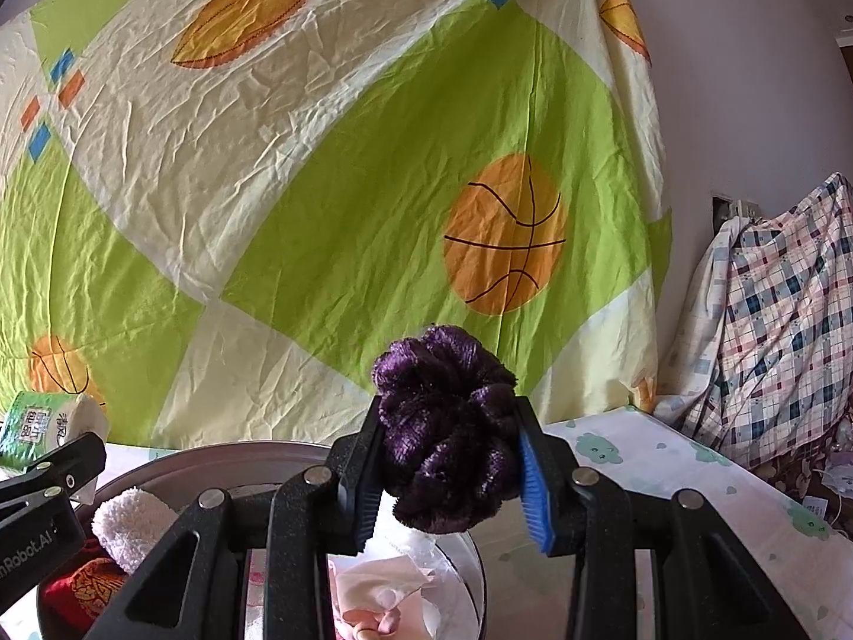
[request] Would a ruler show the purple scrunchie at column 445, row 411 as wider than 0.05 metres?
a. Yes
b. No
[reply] b
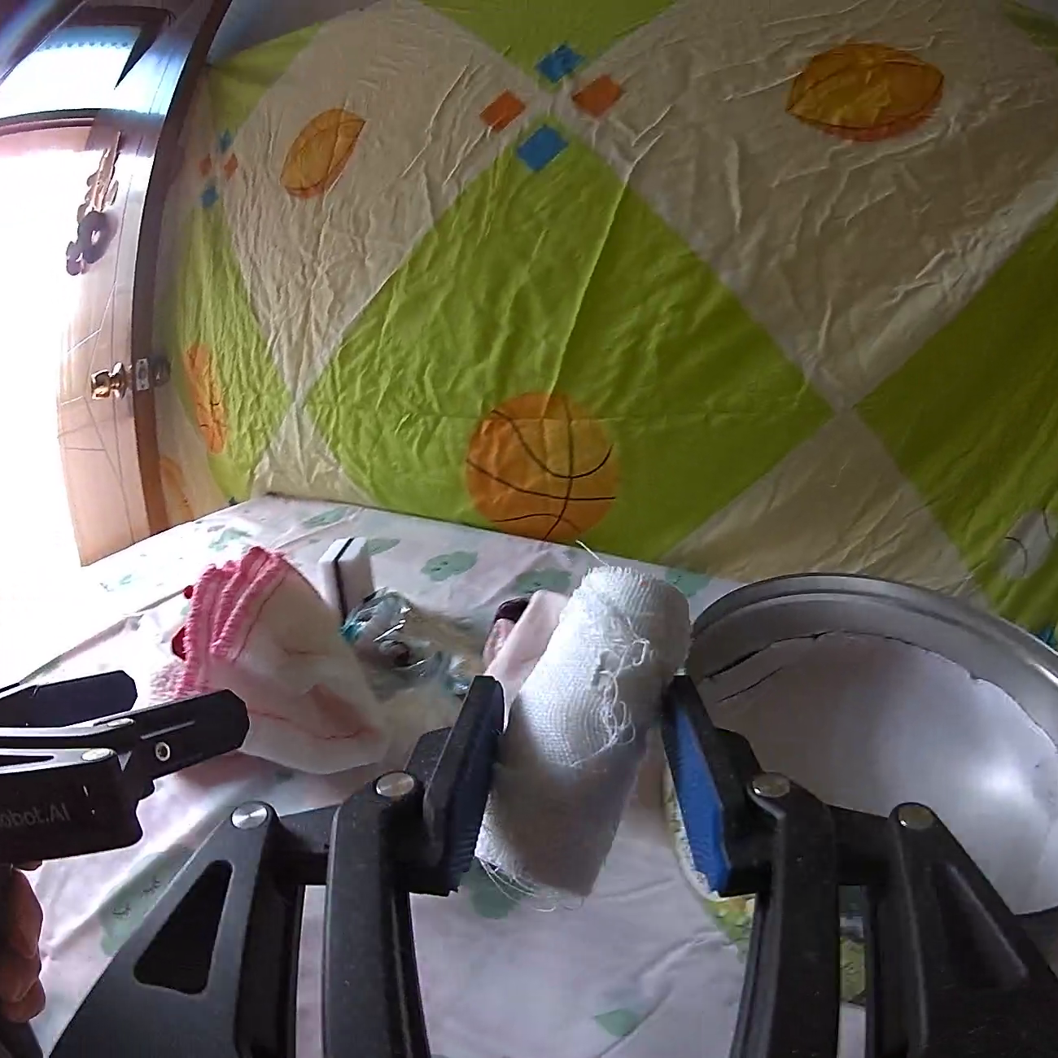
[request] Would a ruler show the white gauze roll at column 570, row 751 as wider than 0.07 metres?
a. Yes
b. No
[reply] b
